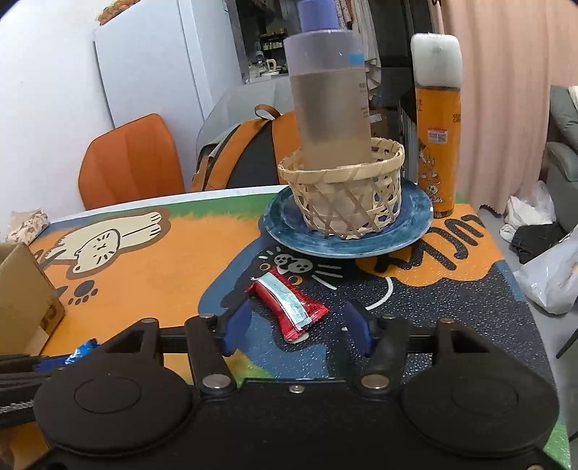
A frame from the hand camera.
### Would you say the surface at (224,290) is behind the surface at (390,163), depth-wise, from the camera's view? Return a boolean.
True

### Compute the depth difference, the surface at (285,101) minus the surface at (445,76). Use cm. A rough figure will do. Use a full sentence.
The range offset of the surface at (285,101) beyond the surface at (445,76) is 51 centimeters.

### Does the surface at (210,213) appear deeper in the image than the surface at (224,415)? Return a boolean.
True

### How much distance separates the camera from the surface at (350,293)? Use cm. A rough figure will do. Use a full sentence.
The camera depth at the surface at (350,293) is 20 centimeters.

